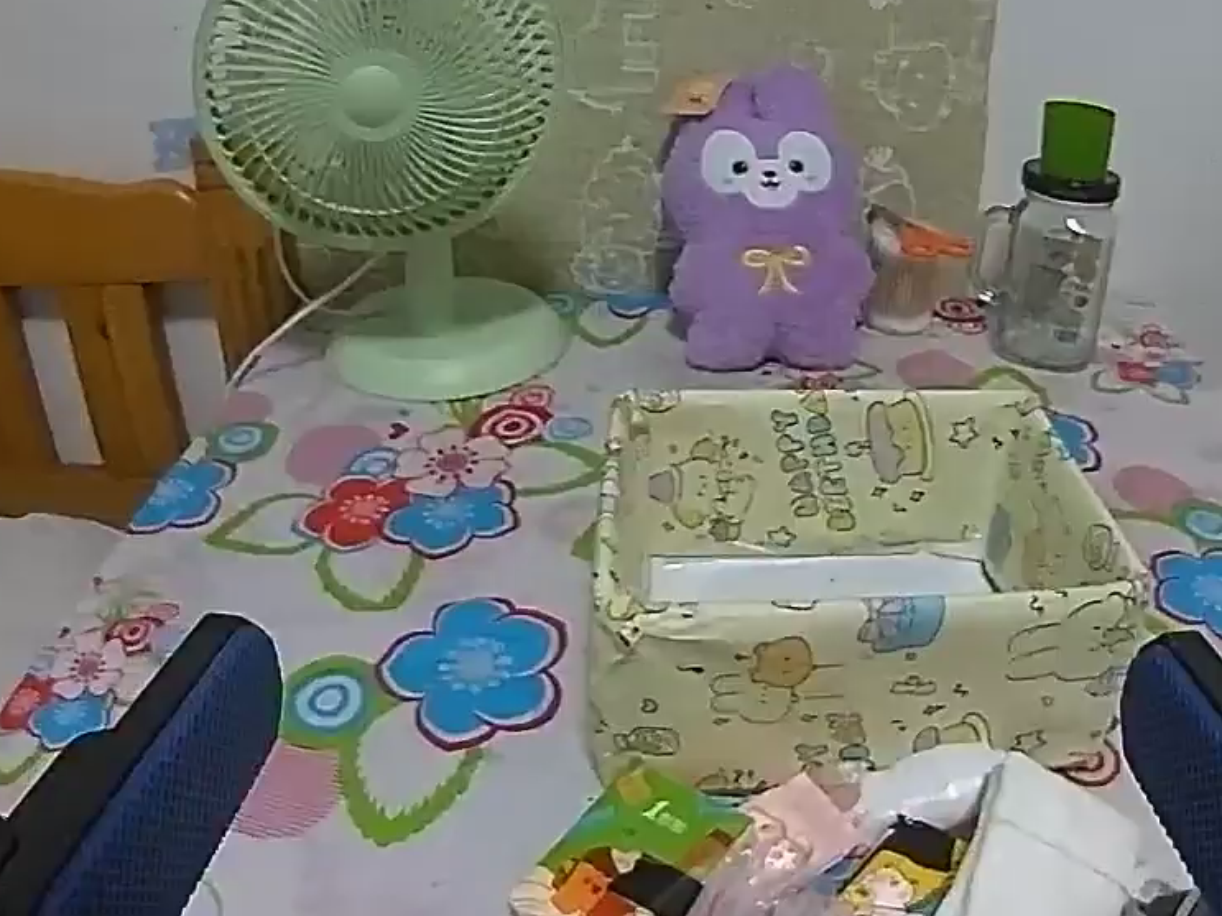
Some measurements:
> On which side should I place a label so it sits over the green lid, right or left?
right
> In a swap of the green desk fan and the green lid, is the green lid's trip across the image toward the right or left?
left
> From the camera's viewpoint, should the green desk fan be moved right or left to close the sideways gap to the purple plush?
right
